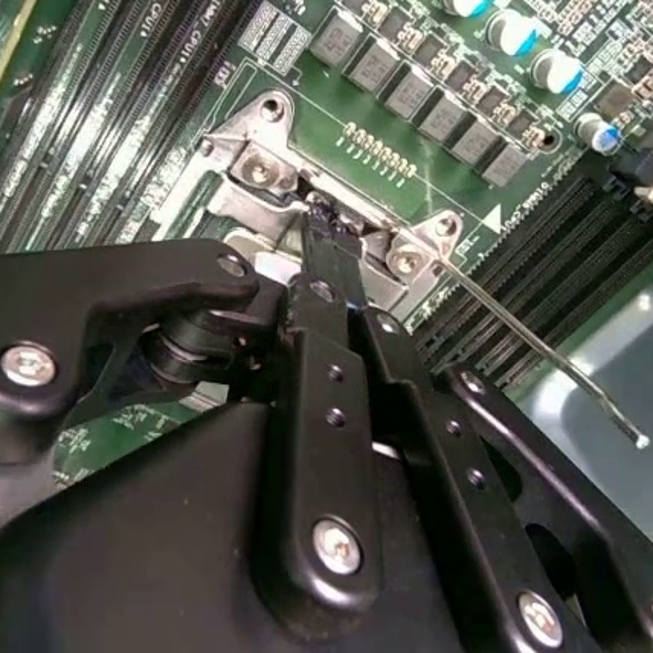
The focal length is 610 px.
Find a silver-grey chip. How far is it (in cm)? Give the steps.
Location: (331, 46)
Opposite edges: (322, 61), (352, 15)
Size in pixels = √((352 − 322)² + (61 − 15)²) = 55 px
Real size ≈ 1.1 cm
Distance = focal length × real size ÷ size in pixels = 610 × 1.1 ÷ 55 = 12.2 cm
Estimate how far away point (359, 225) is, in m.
0.156
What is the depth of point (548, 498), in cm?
10.1
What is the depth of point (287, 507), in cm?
6.5
